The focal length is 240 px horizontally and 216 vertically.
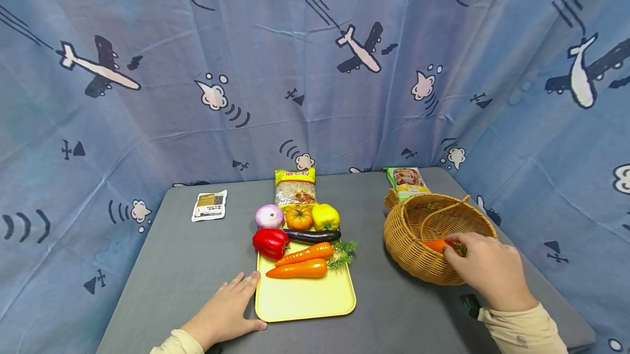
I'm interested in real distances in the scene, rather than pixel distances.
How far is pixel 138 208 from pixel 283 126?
0.492 m

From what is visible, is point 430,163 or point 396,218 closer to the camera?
point 396,218

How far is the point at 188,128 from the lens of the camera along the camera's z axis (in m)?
0.698

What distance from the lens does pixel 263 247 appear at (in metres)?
0.584

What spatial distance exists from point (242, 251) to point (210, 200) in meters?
0.225

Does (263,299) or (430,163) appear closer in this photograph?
(263,299)

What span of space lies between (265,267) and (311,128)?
46.6cm

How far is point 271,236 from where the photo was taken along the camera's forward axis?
58.7 cm

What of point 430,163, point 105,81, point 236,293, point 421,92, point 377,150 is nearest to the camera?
point 236,293

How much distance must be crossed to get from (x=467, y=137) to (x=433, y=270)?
20.38 inches

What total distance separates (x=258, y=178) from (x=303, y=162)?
6.96 inches

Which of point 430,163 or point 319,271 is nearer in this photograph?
point 319,271

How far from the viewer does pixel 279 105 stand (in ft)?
2.246

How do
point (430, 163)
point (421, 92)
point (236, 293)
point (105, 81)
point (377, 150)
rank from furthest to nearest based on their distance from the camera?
point (430, 163)
point (377, 150)
point (421, 92)
point (105, 81)
point (236, 293)

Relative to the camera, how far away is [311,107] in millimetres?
700

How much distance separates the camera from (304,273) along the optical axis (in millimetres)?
566

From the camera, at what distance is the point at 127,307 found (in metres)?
0.529

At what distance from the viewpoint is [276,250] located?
1.887 ft

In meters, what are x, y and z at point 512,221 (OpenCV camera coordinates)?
(0.571, 0.133, 0.648)

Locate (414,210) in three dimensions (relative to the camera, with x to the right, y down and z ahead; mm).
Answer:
(316, 106, 681)

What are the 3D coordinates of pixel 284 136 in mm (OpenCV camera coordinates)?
(-65, -146, 762)

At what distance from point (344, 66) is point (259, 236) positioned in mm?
549

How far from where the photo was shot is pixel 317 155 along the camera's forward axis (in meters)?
0.811
